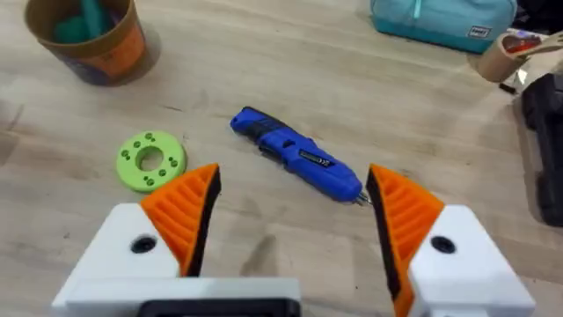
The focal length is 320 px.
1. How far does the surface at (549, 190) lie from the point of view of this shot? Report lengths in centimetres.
~46.7 centimetres
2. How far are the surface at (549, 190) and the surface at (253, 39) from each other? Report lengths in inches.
~20.2 inches
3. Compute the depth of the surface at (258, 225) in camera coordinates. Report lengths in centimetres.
~46.1 centimetres
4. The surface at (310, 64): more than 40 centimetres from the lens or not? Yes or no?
yes
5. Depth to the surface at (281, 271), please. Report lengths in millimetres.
~444 millimetres
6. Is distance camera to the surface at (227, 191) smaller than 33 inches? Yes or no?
yes
